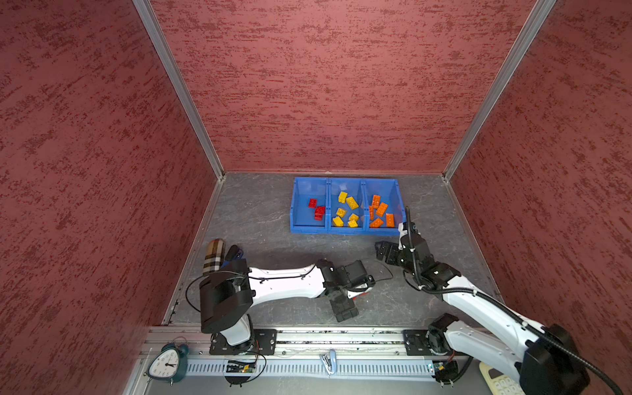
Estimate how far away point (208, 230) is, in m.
1.031
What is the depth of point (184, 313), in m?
0.821
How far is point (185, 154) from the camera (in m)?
0.971
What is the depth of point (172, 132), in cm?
89.0
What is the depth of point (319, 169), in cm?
125.3
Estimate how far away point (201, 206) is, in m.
1.115
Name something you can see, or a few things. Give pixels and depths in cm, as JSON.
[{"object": "yellow lego right pair", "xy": [340, 212], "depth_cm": 106.9}, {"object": "orange lego left slanted", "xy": [378, 222], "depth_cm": 104.1}, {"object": "yellow lego", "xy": [342, 195], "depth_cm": 112.1}, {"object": "yellow lego", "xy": [338, 223], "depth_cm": 101.2}, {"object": "yellow long lego", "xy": [352, 202], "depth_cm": 109.9}, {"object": "orange lego", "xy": [376, 200], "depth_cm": 110.6}]
